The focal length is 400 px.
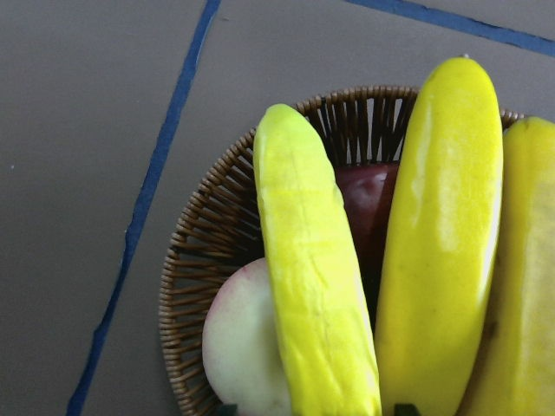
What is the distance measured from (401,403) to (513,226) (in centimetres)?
7.8

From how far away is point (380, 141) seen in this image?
228mm

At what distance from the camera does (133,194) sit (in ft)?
0.86

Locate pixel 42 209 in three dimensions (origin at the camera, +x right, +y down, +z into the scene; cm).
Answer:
(-15.8, 0.2, 26.7)

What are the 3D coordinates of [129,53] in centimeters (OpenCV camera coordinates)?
(-10.0, -10.3, 26.8)

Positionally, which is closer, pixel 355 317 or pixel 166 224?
pixel 355 317

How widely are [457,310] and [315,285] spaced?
0.05 m

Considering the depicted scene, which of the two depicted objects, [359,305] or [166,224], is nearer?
[359,305]

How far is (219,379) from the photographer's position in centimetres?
17.6

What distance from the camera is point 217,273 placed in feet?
0.76

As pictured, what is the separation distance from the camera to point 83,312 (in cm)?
26.1

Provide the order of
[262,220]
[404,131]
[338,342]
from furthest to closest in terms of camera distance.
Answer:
[404,131], [262,220], [338,342]

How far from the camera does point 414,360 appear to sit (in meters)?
0.14

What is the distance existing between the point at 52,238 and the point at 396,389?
9.09 inches

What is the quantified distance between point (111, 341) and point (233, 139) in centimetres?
15.3

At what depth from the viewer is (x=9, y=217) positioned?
0.27 metres

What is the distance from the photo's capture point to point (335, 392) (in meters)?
0.13

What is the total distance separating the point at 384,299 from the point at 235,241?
0.346 feet

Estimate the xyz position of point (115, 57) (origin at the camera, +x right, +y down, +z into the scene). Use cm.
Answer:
(-10.9, -10.0, 26.9)

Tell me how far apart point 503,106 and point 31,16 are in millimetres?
318

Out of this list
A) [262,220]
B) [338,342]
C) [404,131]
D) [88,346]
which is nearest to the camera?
[338,342]

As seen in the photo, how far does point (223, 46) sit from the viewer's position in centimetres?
26.3

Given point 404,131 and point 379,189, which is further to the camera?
point 404,131
